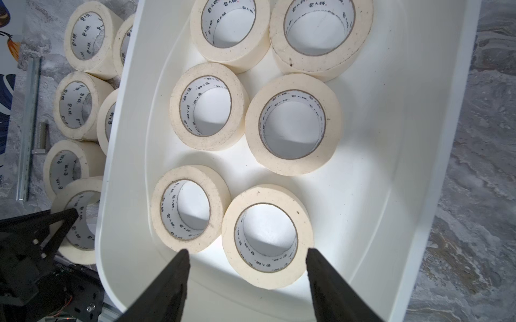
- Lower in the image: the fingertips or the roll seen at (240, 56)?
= the fingertips
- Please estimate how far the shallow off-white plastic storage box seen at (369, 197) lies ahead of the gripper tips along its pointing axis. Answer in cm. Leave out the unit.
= 11.6
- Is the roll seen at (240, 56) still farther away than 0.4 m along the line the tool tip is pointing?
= no
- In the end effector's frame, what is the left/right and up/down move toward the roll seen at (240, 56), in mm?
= 14 left, 93 up
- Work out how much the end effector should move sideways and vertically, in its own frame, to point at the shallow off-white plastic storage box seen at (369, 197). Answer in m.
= 0.146 right, 0.051 down
